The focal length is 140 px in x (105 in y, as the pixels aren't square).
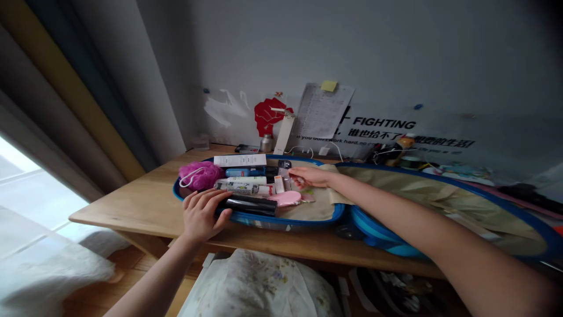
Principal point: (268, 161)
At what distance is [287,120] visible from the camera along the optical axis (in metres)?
0.674

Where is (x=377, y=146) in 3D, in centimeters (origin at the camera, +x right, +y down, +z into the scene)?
(54.6, -9.9, 69.7)

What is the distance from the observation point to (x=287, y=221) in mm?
269

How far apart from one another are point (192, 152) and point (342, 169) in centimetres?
71.6

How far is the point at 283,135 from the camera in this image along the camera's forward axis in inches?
28.05

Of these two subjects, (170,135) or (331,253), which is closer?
(331,253)

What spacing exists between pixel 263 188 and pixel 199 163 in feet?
0.684

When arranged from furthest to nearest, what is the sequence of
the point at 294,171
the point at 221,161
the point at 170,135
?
the point at 170,135 > the point at 221,161 > the point at 294,171

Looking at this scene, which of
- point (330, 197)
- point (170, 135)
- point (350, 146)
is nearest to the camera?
point (330, 197)

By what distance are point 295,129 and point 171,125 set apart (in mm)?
576

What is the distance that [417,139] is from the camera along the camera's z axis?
27.74 inches

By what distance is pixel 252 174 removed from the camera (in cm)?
42.8

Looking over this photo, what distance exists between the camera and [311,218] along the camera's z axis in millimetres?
277

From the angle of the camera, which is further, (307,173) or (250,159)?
(250,159)

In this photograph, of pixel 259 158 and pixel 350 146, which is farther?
pixel 350 146

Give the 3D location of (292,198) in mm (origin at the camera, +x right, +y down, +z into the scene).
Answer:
(59, 123, 344)

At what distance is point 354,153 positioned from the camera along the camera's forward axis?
78.9 cm

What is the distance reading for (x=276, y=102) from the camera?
65.0cm

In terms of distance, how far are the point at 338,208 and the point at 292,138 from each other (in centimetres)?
53.0

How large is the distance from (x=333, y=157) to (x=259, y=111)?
22.03 inches

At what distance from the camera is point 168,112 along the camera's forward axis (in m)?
0.567

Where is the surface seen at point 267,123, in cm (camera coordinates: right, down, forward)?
(-0.9, -26.2, 72.4)

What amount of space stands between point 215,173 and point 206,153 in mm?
425
